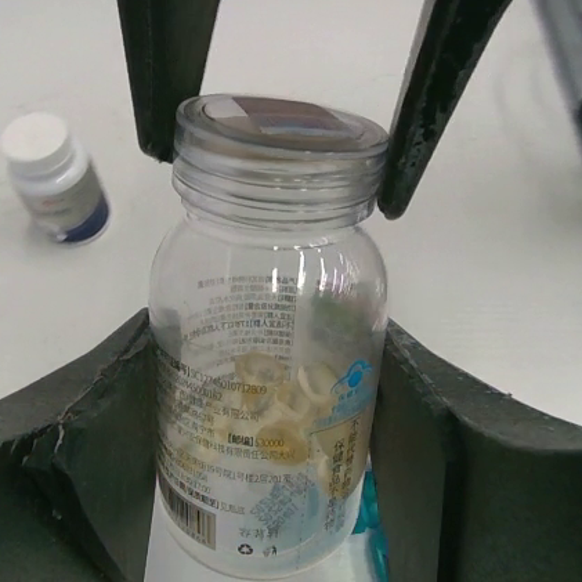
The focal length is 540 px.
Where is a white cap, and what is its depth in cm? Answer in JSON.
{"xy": [38, 145], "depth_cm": 31.4}
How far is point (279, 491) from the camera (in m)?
0.11
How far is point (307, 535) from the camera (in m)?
0.12
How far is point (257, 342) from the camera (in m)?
0.10
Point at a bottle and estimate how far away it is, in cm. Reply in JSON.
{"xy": [268, 281], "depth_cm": 9.7}
